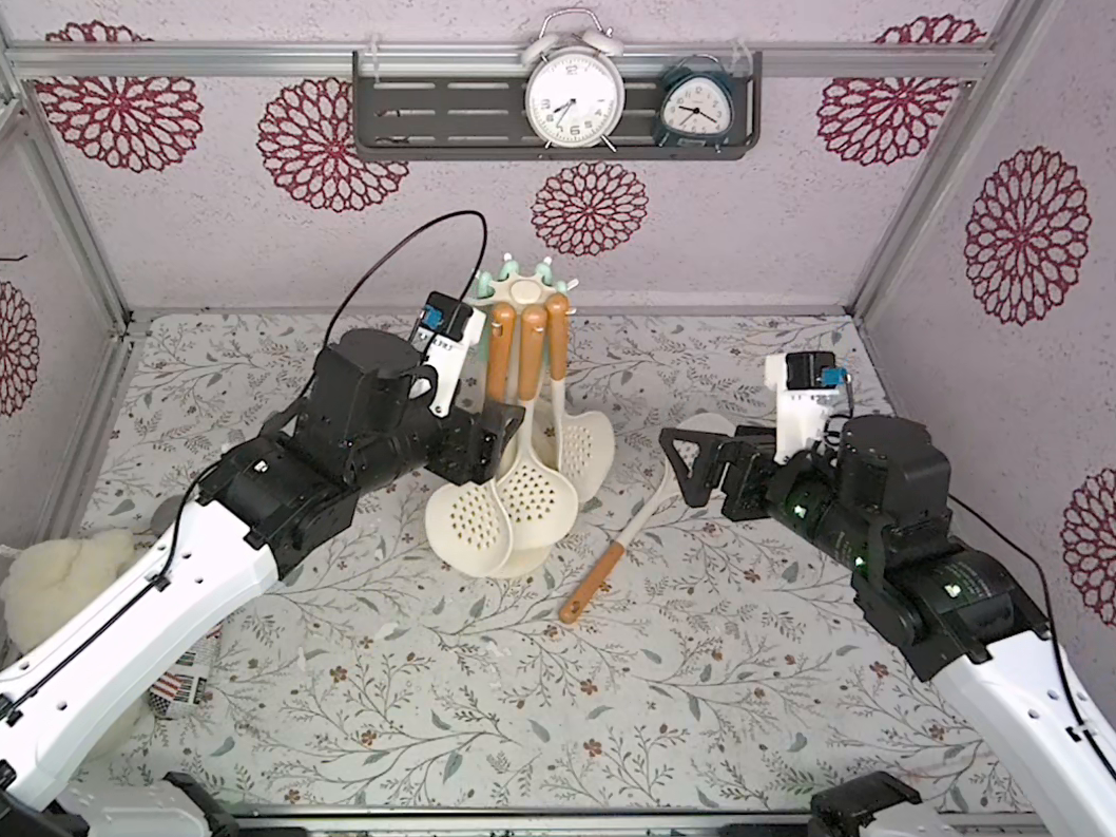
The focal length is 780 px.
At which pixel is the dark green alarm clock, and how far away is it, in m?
(698, 108), 0.915 m
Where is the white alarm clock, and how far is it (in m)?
(576, 91), 0.889 m
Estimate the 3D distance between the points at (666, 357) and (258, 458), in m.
0.81
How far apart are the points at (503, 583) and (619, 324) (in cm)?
48.0
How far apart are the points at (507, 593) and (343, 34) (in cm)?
69.6
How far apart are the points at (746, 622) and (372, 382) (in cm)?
62.8
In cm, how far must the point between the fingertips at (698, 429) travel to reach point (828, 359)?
14.2
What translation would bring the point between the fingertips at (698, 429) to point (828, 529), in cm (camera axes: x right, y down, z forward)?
5.3, 6.8, -14.4
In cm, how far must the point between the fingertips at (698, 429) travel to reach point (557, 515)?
21.8
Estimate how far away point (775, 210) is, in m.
1.15
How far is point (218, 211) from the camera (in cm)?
113.4
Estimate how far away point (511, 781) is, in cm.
81.0
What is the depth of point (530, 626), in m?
0.92
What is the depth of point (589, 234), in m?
1.19
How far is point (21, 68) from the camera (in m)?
0.94
